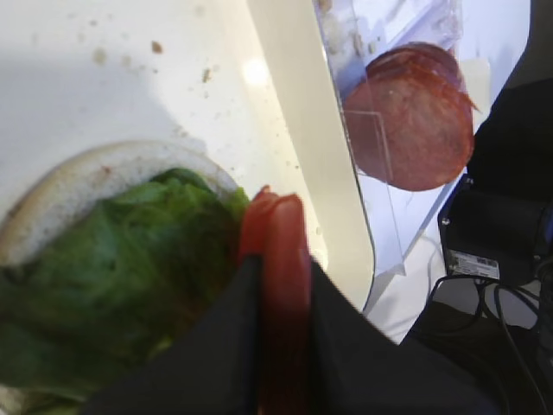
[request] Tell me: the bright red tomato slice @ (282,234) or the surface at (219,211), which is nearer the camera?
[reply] the bright red tomato slice @ (282,234)
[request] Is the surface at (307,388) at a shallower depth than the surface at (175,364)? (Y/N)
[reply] N
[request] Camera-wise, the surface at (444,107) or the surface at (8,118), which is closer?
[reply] the surface at (8,118)
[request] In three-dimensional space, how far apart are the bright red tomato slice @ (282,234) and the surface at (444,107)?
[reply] 113mm
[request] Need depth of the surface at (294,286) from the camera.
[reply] 94mm
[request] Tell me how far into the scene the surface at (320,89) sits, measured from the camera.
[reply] 175mm
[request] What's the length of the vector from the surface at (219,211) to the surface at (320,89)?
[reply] 72mm
